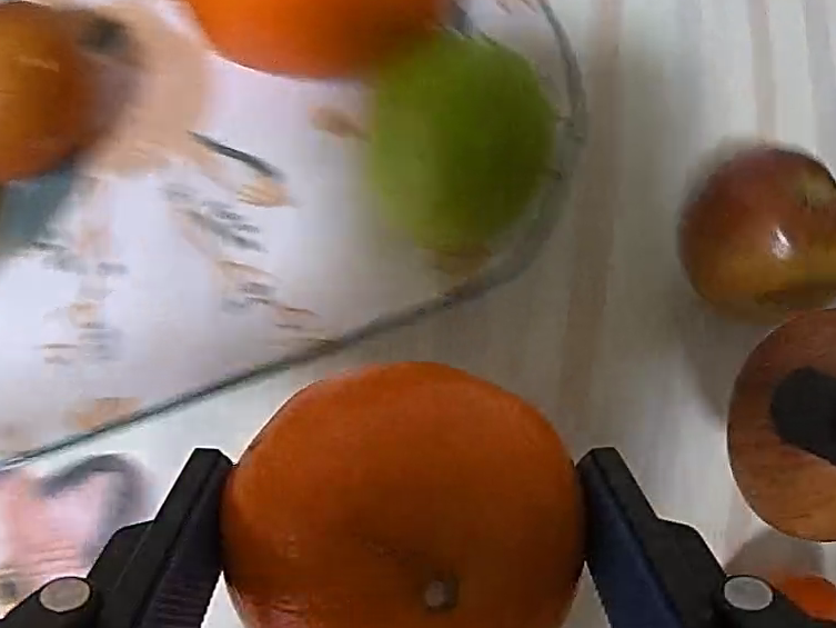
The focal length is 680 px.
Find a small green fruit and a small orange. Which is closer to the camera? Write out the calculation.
Small green fruit: at (461, 145), depth ~ 17.1 cm
Small orange: at (405, 510), depth ~ 9.1 cm
Comparison: 9.1 < 17.1
Answer: small orange
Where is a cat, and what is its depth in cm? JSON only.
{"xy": [10, 526], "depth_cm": 18.4}
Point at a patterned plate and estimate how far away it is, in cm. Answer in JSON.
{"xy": [214, 245], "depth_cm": 20.5}
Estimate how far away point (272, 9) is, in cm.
16.2
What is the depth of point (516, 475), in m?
0.10
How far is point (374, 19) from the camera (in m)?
0.17
